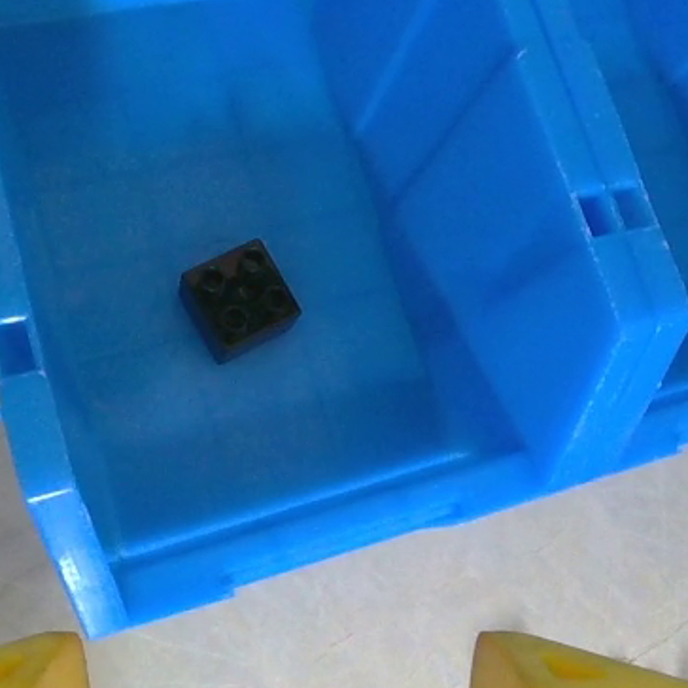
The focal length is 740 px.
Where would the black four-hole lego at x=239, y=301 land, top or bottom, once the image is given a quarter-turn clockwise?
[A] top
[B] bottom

[A] top

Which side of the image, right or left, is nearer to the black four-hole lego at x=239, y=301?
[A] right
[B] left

[B] left

